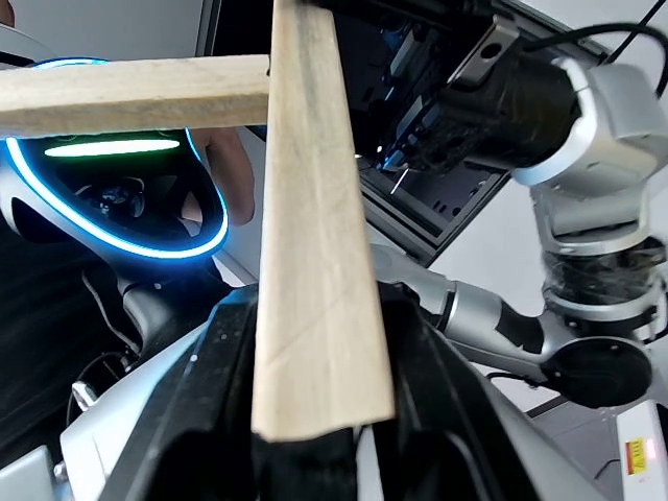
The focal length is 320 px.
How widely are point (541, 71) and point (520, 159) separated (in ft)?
0.16

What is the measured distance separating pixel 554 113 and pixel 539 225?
0.10 m

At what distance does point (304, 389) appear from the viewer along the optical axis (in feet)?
0.19

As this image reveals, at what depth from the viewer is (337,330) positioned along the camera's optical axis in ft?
0.20

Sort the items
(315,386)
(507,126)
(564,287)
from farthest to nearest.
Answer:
(564,287), (507,126), (315,386)

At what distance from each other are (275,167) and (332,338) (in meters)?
0.04

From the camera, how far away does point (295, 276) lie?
2.52 inches

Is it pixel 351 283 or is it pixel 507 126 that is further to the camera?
pixel 507 126

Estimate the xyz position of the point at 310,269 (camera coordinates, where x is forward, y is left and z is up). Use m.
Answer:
(0.065, 0.004, 0.000)

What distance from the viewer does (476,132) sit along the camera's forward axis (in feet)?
0.59

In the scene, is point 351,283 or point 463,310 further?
point 463,310

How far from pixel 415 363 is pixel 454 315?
0.842 ft

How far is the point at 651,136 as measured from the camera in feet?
0.63

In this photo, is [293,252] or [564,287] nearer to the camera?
[293,252]

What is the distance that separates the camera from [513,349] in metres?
0.30

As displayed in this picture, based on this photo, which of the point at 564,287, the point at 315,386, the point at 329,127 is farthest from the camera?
the point at 564,287

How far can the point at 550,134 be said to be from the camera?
19.3 cm

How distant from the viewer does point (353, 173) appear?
0.07 m

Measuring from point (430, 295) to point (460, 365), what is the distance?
0.805 feet

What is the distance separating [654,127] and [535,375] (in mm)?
221

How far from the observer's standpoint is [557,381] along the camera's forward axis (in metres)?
0.30

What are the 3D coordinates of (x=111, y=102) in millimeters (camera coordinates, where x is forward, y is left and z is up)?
(100, 69, 52)

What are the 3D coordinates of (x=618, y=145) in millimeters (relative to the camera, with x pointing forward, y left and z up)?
(193, -177, 75)
